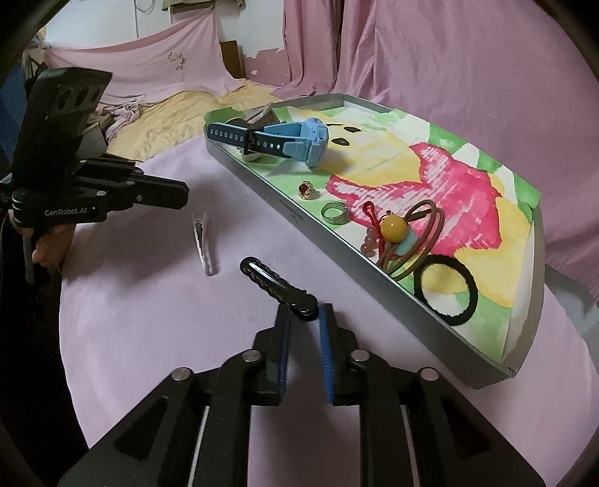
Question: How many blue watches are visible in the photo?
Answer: There is one blue watch.

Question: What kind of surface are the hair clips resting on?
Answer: They are resting on a surface covered with pale purple fabric.

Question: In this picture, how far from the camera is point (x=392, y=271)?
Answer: 14.1 cm

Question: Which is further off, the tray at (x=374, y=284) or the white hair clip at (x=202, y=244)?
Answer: the white hair clip

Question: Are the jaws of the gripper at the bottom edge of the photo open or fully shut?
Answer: The jaws are open, with a gap between them.

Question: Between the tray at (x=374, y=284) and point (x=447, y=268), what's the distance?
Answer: 7.2 cm

